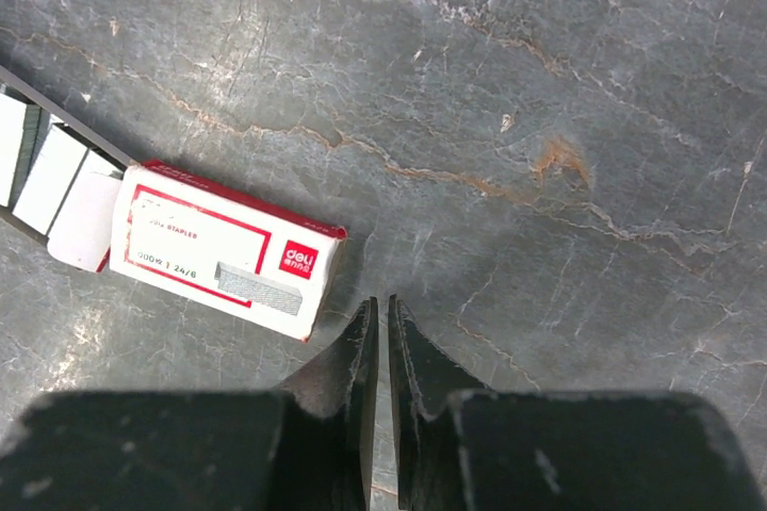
A grasp on the box @ <209, 244> requires a jaw opening of about 0.04 metres.
Measured along its longest side, the box @ <209, 244> is about 0.07 metres.
